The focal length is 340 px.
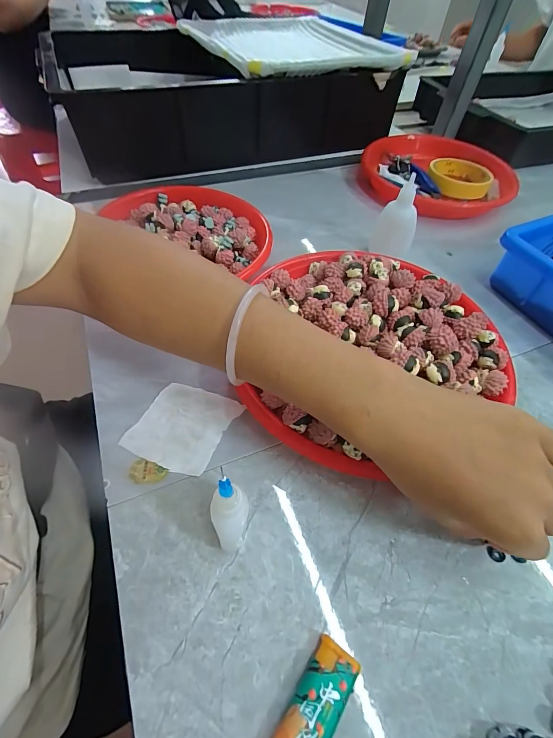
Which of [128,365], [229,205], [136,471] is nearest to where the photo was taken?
[136,471]

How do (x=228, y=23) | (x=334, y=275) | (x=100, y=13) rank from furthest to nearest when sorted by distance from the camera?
(x=100, y=13)
(x=228, y=23)
(x=334, y=275)

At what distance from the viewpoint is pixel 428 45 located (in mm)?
1013

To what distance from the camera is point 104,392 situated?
27.2cm

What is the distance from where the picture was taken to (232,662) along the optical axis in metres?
0.180

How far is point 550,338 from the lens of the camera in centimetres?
33.6

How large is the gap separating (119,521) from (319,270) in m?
0.277

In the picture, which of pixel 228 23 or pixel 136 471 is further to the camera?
pixel 228 23

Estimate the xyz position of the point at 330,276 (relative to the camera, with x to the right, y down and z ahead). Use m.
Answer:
(0.053, -0.090, 0.328)

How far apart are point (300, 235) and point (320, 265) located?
105mm

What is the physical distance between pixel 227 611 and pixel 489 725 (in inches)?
5.67

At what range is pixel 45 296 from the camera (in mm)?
199

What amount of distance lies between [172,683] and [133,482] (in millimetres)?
112

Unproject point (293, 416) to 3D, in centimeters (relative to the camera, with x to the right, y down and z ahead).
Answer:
(1.2, 3.2, 22.8)

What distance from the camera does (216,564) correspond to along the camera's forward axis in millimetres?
206

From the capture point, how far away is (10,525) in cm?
23.1

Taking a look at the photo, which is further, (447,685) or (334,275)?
(334,275)

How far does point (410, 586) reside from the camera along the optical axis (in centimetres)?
20.5

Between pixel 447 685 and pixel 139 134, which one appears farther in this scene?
pixel 139 134

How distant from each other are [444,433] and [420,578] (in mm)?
108

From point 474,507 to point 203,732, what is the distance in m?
0.171

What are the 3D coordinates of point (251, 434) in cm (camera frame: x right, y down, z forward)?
(-1.9, 5.0, 25.8)

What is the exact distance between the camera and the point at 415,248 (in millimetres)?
422
